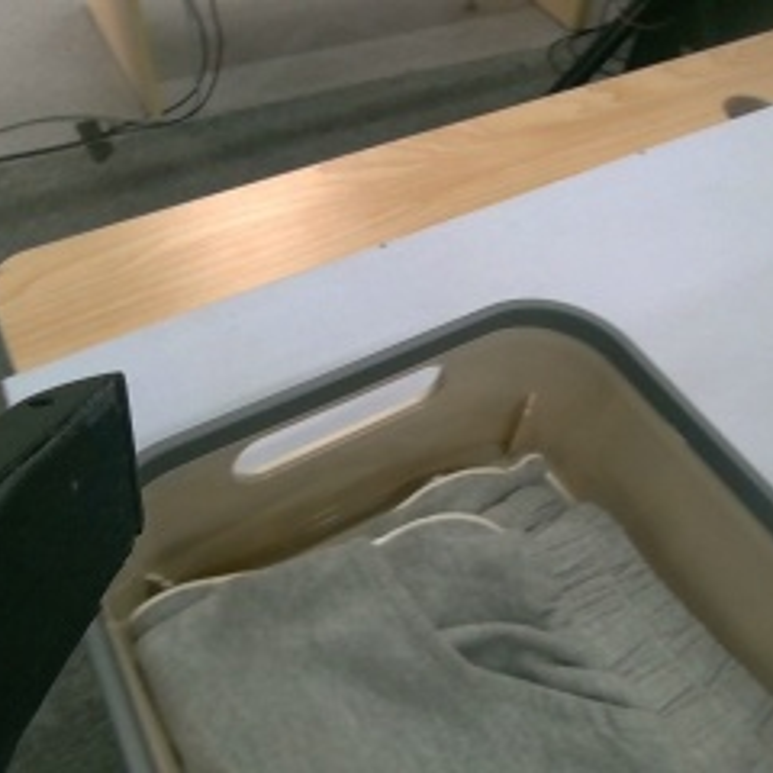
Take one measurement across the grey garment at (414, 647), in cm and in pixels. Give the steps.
Real size ≈ 13.6 cm
Opposite edges: (140, 647), (581, 647)
Size in pixels = 581 - 140 = 441 px
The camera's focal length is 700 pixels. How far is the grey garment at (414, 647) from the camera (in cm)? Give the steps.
Distance = focal length × real size / size in pixels = 700 × 13.6 / 441 = 21.6 cm
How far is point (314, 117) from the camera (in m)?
1.625
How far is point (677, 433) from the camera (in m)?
0.237
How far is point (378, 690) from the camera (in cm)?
22.2
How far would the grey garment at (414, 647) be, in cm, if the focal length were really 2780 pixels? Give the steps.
Distance = focal length × real size / size in pixels = 2780 × 13.6 / 441 = 85.7 cm
